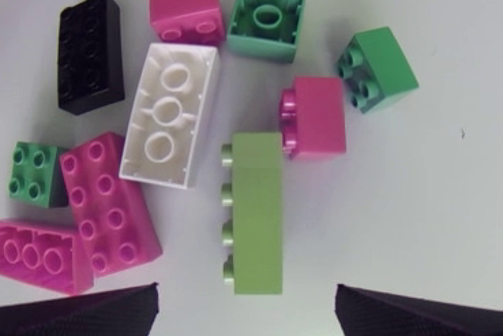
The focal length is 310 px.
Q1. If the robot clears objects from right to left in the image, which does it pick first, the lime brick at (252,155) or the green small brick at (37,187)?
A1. the lime brick

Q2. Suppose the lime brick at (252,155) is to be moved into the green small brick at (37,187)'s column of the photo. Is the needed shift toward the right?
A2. no

